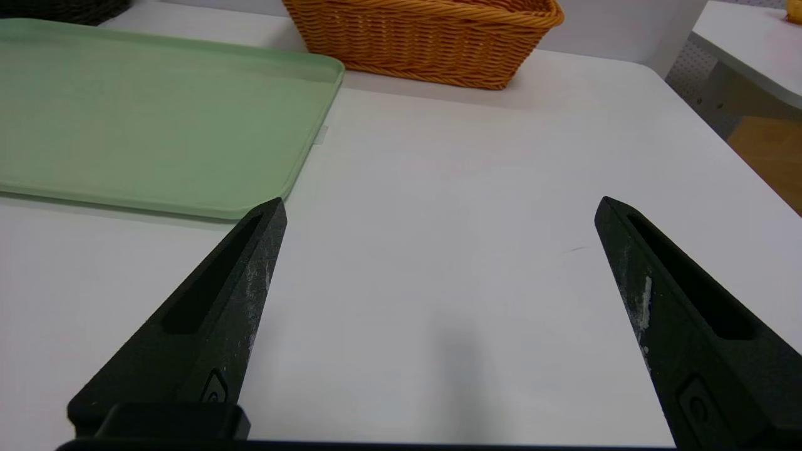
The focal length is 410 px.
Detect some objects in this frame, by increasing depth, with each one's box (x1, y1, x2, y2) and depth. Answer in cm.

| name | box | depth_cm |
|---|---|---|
| green plastic tray | [0, 19, 344, 219] | 33.1 |
| brown wicker basket | [283, 0, 564, 90] | 39.8 |

